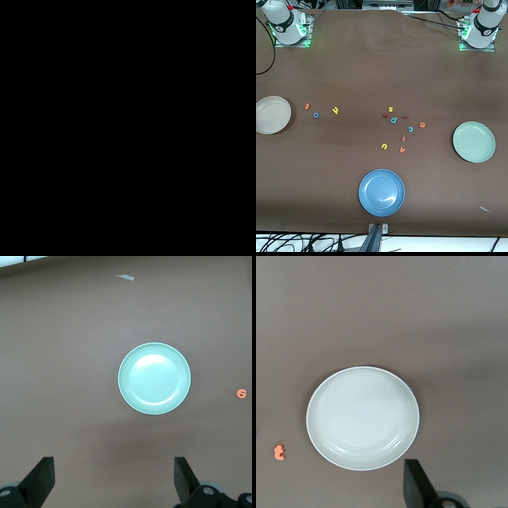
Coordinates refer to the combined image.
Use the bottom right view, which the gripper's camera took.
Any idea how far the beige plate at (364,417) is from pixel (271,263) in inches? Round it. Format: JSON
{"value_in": 12}

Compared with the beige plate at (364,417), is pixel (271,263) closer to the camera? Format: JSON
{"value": true}

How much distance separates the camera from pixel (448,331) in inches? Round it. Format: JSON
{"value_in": 19}

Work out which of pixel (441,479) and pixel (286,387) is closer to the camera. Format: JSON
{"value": "pixel (286,387)"}

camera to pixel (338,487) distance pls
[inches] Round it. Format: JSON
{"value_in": 22}

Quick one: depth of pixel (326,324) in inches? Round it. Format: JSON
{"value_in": 18}

